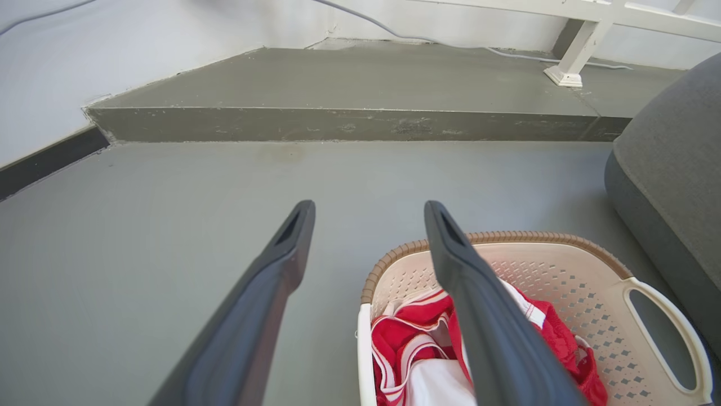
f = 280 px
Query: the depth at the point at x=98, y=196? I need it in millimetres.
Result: It's roughly 437 millimetres from the lens.
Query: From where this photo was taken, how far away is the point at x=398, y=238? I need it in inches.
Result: Around 17.3 inches.
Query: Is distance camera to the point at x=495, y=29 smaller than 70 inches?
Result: yes
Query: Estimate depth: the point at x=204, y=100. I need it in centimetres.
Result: Maybe 49.4 centimetres.
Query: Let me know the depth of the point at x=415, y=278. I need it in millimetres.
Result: 308 millimetres from the camera.
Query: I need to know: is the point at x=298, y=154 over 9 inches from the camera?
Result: yes
